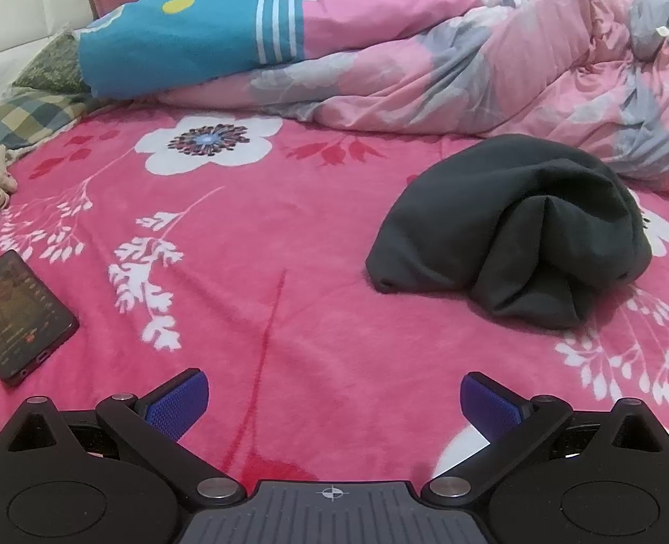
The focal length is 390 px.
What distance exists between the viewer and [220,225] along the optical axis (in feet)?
1.127

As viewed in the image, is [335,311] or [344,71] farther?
[344,71]

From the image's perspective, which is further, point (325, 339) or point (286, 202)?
point (286, 202)

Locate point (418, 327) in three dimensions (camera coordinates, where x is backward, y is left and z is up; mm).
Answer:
(-249, -55, -36)

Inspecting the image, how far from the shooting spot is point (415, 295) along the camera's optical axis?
27.3 cm

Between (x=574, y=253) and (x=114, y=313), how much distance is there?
12.26 inches

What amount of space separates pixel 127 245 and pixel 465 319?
0.919 feet

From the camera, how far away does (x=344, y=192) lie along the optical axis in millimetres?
416

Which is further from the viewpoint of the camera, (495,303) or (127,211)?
(127,211)

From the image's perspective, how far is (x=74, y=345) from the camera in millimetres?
218

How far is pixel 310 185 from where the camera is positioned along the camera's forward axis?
1.397 ft

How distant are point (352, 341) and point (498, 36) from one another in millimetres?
539

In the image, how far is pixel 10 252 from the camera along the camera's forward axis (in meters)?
0.283

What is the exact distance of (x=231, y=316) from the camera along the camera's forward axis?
9.75 inches

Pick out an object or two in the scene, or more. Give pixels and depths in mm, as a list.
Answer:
- dark grey garment (511, 231): 238 mm
- pink floral bedspread (280, 261): 303 mm
- phone (17, 317): 226 mm

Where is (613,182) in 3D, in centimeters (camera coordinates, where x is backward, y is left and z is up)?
(-21.7, -19.2, 6.3)

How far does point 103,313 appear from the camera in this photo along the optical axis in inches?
9.48

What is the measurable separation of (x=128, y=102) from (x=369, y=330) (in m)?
0.774
